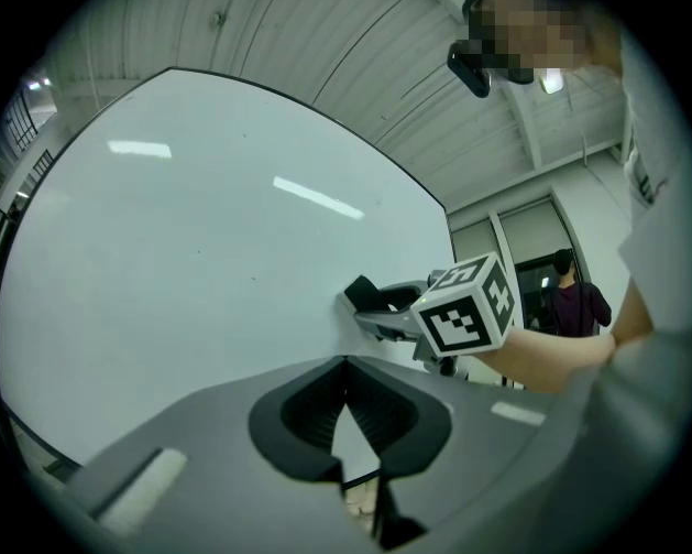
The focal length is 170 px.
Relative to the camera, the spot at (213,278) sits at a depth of 174 mm.
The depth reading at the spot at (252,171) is 229 mm.
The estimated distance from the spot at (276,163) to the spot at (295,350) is 314 mm.
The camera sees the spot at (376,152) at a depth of 457 mm.
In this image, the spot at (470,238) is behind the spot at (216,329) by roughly 1631 mm.
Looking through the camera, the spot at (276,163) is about 256 mm away.
